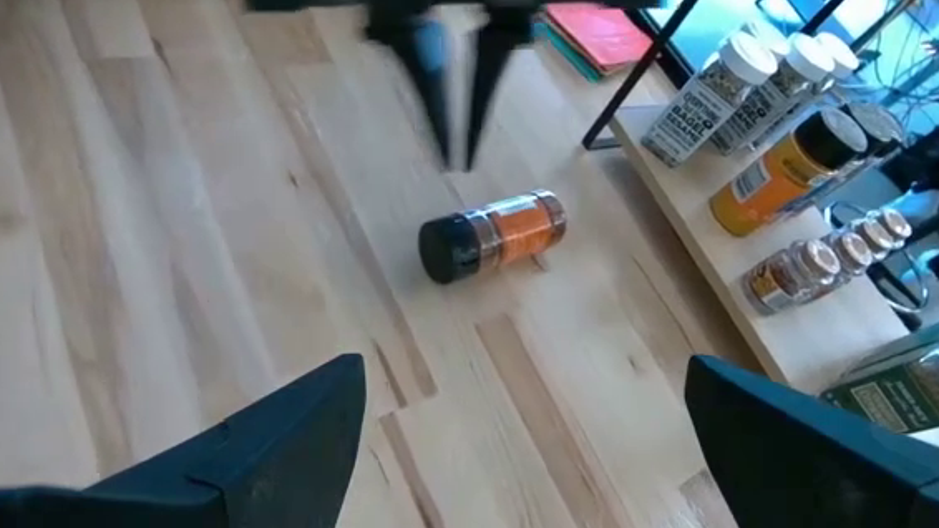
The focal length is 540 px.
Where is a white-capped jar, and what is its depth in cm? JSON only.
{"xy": [805, 67], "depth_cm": 44.0}
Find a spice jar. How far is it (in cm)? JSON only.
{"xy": [476, 239], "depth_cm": 34.7}
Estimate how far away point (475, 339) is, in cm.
36.7
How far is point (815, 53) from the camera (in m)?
0.447
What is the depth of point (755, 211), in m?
0.439
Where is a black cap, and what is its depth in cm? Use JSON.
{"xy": [830, 138], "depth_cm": 38.3}
